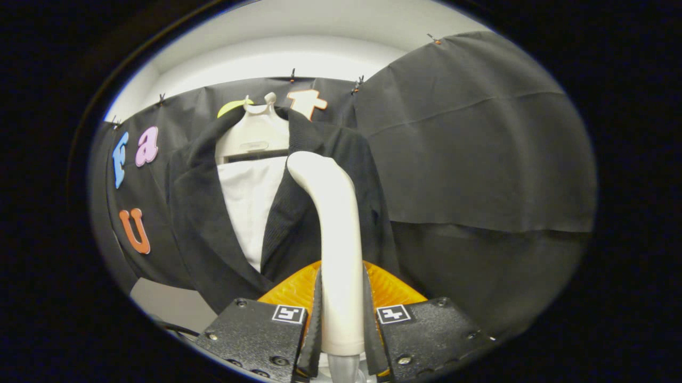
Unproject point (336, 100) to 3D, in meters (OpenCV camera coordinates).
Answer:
(-0.052, -0.601, 0.819)

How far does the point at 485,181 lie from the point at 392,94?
0.504 metres

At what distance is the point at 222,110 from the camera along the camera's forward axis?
0.533 meters

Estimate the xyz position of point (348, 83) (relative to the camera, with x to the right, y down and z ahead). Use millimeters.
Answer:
(15, -789, 839)

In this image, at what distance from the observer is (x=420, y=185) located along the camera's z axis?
1.679 ft

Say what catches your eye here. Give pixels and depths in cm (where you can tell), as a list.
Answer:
- garment steamer (333, 212)
- white shirt (248, 202): 22.4 cm
- white ceiling band (287, 58)
- black jacket (197, 212)
- pale hanger (256, 133)

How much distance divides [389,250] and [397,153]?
0.415 metres

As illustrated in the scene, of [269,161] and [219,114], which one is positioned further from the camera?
[219,114]

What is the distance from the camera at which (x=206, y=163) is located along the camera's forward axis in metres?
0.193

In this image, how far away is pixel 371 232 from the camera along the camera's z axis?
0.277 meters

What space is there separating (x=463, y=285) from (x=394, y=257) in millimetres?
366

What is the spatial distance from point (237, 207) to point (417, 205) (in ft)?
1.625

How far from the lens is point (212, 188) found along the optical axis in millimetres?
197

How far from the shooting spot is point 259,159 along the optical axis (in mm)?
243

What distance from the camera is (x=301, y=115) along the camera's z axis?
0.262 meters

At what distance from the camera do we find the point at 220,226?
0.190 m

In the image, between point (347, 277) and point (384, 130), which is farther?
point (384, 130)

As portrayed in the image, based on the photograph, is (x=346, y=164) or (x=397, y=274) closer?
(x=346, y=164)
